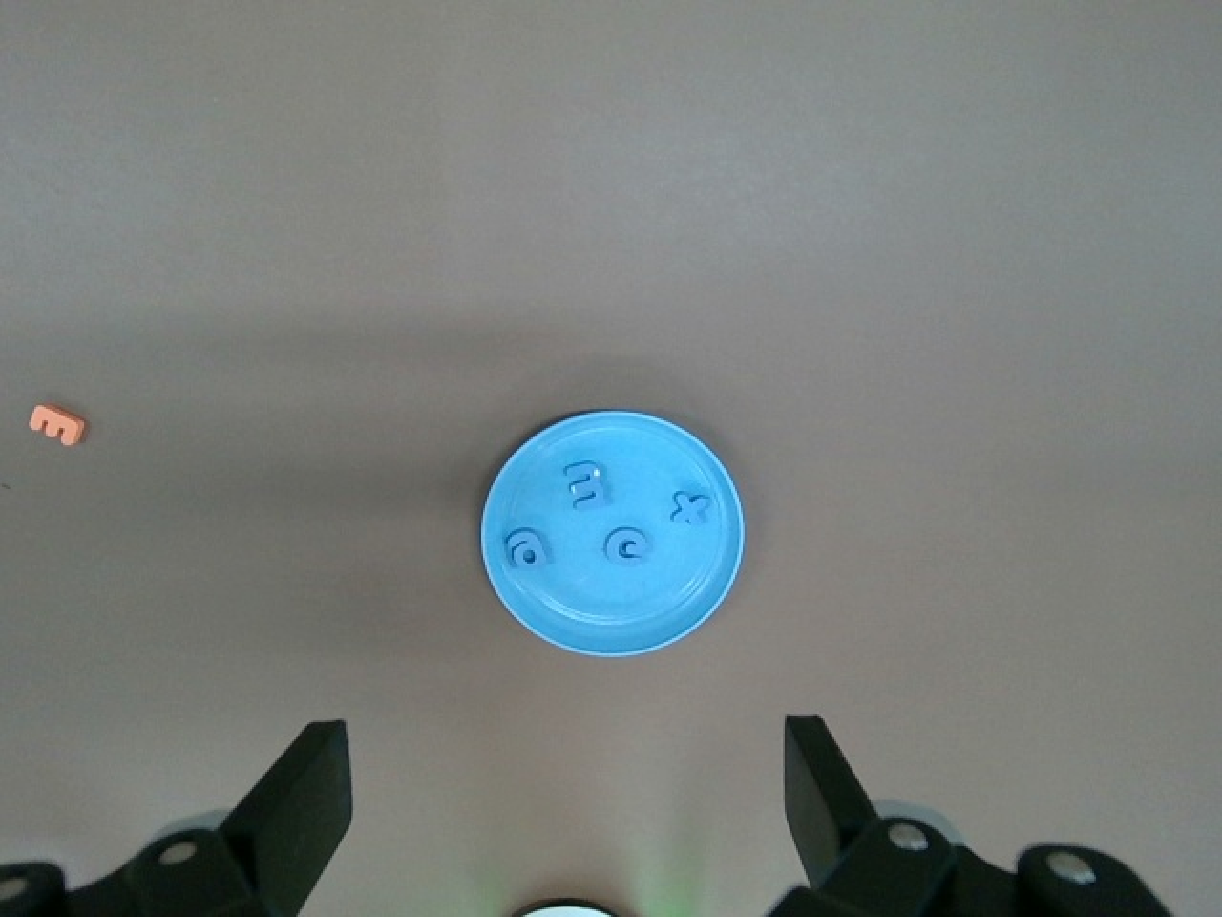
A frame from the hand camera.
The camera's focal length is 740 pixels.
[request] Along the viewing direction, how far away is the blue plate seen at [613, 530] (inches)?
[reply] Maybe 22.6 inches.
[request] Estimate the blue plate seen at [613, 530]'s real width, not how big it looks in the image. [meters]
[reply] Around 0.197 meters across.
